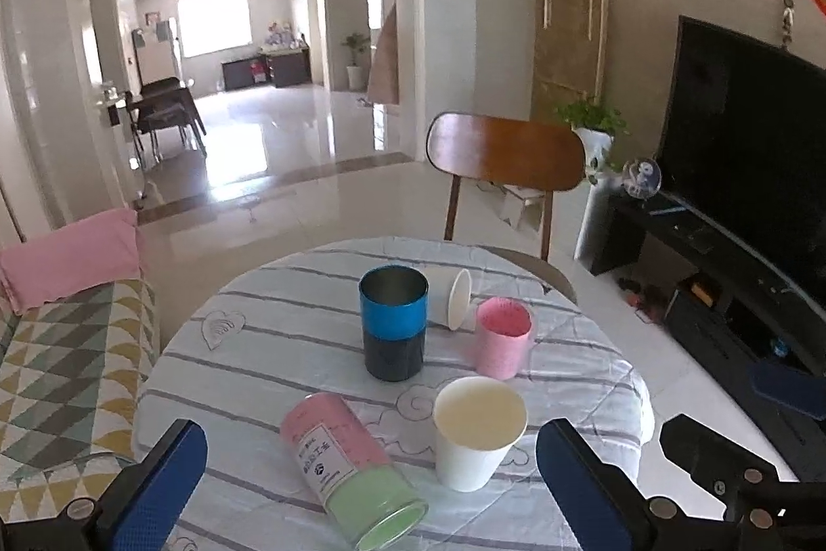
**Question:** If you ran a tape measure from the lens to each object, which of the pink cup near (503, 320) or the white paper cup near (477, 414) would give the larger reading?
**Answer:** the pink cup

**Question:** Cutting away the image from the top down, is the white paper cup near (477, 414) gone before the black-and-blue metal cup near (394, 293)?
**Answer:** no

